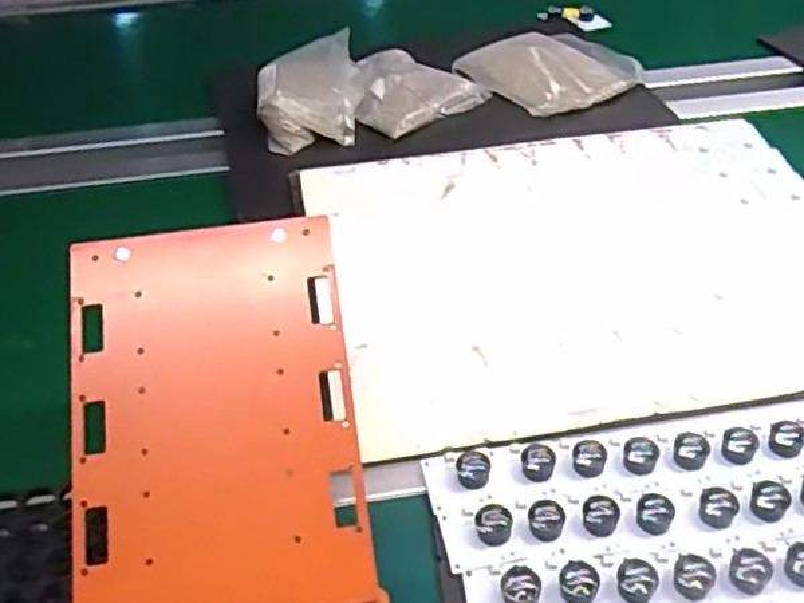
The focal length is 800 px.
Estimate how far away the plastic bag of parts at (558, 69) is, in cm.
94.5
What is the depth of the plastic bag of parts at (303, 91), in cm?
91.0
